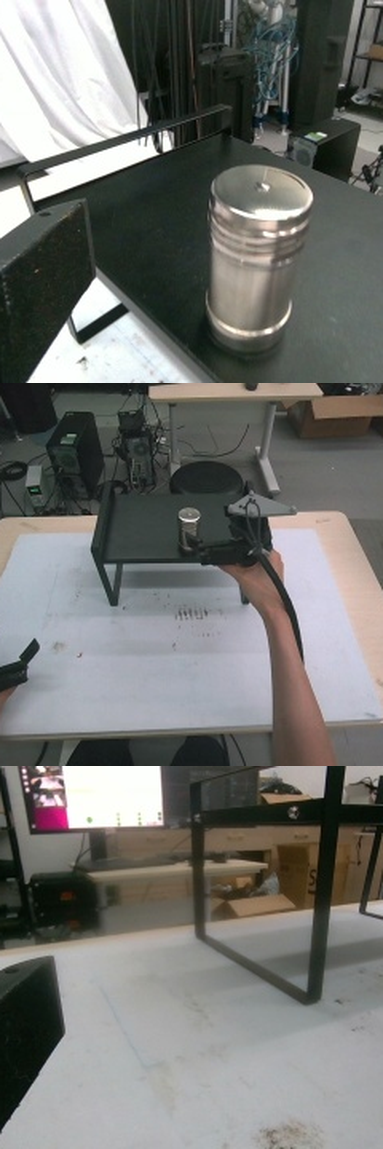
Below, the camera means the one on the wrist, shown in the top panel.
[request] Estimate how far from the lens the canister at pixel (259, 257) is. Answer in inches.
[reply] The camera is 5.2 in from the canister at pixel (259, 257).
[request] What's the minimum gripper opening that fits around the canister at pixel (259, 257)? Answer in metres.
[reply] It's about 0.034 m across.
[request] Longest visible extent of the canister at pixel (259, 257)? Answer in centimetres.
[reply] About 8.7 cm.
